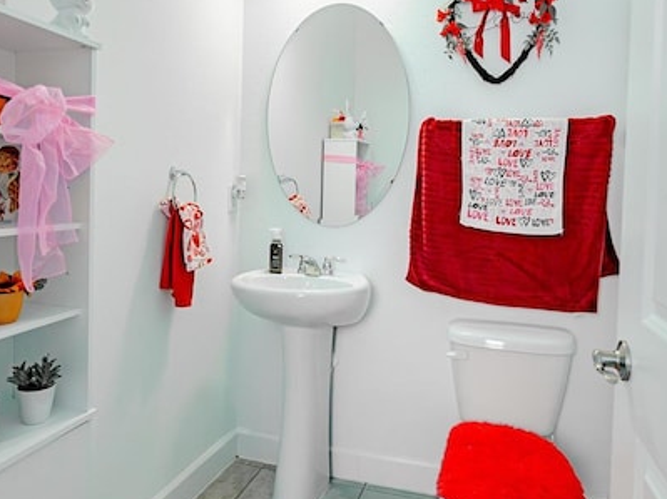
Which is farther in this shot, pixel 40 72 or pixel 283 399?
pixel 283 399

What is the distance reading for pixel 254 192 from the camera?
7.72 ft

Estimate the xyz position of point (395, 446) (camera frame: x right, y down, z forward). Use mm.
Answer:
(252, 793, 2260)

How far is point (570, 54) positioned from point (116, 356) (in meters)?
1.85

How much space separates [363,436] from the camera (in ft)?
7.56

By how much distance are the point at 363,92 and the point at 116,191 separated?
3.38ft

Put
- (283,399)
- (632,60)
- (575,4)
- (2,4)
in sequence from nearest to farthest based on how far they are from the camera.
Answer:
(632,60)
(2,4)
(575,4)
(283,399)

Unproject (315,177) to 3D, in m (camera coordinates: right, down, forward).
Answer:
(-0.08, -0.30, 2.25)

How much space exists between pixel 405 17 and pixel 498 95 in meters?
0.49

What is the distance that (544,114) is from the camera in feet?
6.40

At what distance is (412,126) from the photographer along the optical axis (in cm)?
210

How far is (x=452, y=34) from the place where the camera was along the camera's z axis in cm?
199

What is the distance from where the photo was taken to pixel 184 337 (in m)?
2.07

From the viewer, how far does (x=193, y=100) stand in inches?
78.6

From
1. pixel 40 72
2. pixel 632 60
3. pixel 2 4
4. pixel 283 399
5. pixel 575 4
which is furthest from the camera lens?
pixel 283 399

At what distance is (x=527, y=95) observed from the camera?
6.43ft

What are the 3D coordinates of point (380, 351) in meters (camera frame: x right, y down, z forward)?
(0.19, 0.41, 2.24)

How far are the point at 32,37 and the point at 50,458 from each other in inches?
37.8

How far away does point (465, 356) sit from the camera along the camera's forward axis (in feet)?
6.31

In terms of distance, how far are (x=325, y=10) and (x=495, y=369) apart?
1.54 metres

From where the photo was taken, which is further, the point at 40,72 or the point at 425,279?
the point at 425,279

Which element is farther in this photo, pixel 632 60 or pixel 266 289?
pixel 266 289

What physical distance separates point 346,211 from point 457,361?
728mm
